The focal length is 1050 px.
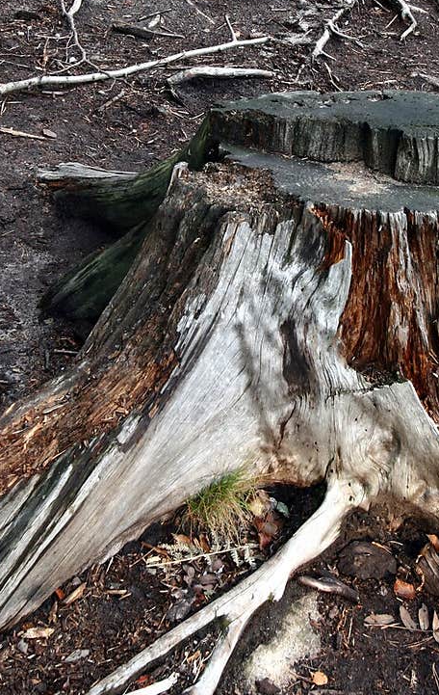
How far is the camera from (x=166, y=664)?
2.59 metres

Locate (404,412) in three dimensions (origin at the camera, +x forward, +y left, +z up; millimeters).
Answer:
(3011, -533, -184)

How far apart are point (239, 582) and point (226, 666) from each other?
0.76ft

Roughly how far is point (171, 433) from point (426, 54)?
4254 millimetres

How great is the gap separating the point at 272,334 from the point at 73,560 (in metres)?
0.84

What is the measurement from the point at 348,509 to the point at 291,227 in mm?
828

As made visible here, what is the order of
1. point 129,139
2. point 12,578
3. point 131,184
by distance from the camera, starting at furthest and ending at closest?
point 129,139 → point 131,184 → point 12,578

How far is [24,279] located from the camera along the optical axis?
410 cm

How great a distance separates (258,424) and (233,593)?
1.82 feet

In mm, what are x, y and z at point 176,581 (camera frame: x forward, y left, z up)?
(2812, 112, -613)

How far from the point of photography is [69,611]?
9.01 ft

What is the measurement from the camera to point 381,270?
10.2 feet

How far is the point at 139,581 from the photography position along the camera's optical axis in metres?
2.82

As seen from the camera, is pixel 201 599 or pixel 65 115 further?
pixel 65 115

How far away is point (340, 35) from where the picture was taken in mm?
6304

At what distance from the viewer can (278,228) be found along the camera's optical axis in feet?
10.0

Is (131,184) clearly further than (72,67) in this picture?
No

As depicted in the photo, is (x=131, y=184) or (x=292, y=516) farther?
(x=131, y=184)

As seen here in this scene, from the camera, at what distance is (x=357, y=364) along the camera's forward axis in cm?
317

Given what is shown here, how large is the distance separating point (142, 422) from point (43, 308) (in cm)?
120

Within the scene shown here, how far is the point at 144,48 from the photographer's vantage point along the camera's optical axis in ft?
19.8

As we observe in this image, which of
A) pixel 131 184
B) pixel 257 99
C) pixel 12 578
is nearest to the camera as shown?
pixel 12 578

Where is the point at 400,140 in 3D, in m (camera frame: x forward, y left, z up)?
(3.27, -0.58, 0.66)
